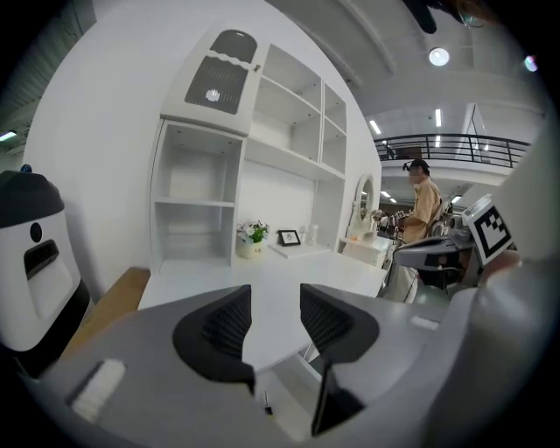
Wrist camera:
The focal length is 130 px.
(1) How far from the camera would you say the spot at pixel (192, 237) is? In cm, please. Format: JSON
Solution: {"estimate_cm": 58.0}
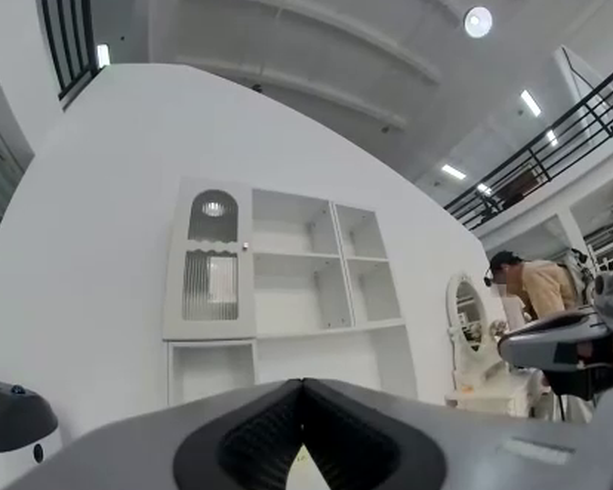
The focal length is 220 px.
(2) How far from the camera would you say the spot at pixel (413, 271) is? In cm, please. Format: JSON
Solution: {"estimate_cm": 150.0}
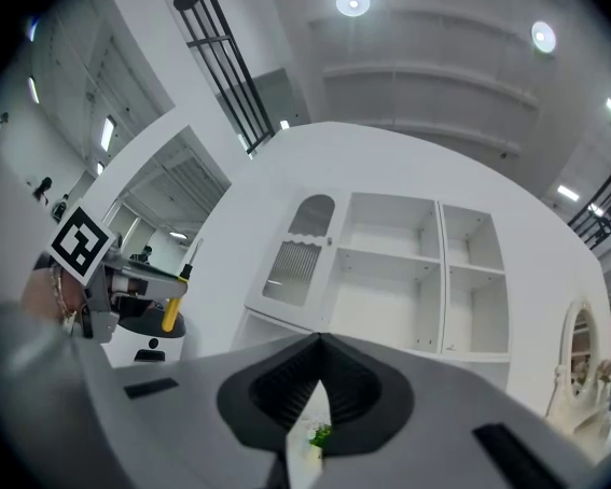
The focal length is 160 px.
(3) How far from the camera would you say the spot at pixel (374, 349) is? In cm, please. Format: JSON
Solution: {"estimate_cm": 7.4}
